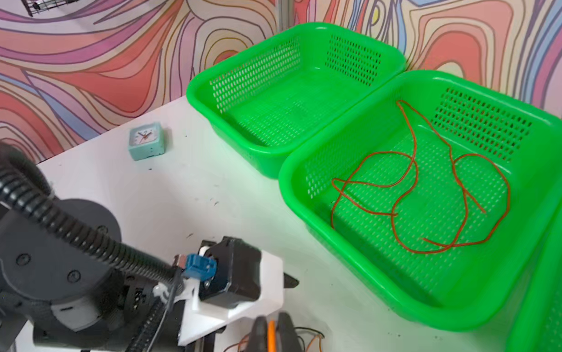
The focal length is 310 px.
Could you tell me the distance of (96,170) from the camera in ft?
1.829

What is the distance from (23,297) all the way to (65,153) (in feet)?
1.764

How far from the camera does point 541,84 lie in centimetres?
46.9

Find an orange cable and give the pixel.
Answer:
[272,343]

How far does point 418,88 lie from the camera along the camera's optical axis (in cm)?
54.3

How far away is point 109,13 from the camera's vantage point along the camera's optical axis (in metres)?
0.573

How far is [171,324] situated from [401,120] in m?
0.492

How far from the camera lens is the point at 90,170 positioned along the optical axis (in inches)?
21.97

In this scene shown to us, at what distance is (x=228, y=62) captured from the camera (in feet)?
1.938

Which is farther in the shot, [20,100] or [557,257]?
[20,100]

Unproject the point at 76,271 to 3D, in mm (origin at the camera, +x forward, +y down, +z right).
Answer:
(166, 48, -111)

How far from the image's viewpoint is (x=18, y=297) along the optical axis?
156 mm

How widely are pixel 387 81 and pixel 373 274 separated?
329 millimetres

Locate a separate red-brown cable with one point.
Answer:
(414, 156)

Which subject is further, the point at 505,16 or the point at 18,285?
the point at 505,16

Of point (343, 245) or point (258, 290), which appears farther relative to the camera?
point (343, 245)

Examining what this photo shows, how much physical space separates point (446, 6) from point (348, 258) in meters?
0.448

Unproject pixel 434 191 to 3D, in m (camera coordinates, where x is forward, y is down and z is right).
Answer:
(0.490, 0.021, 0.235)

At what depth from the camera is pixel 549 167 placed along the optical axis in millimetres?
439
